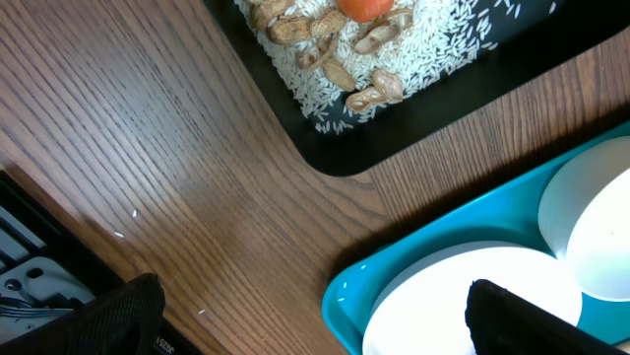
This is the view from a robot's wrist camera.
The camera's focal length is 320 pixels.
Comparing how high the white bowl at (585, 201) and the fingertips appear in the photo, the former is higher.
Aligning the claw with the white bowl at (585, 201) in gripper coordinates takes 165 millimetres to the right and 26 millimetres down.
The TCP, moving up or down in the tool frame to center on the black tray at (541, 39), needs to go 64 millimetres up.
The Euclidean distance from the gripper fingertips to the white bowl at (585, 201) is 193 millimetres.
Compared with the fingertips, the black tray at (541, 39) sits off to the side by 125 millimetres to the right.
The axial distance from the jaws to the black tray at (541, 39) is 120 millimetres.
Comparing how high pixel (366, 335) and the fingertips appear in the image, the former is lower.
